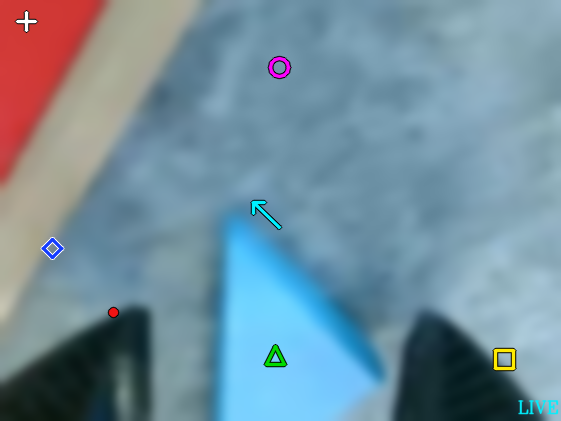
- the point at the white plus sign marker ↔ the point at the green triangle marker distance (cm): 6
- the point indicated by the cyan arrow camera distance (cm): 12
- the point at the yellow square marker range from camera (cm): 13
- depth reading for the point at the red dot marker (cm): 12
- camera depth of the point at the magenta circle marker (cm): 11
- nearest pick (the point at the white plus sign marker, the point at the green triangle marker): point at the white plus sign marker
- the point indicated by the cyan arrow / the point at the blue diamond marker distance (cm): 3
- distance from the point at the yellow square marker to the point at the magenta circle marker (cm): 6
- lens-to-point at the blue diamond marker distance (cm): 12
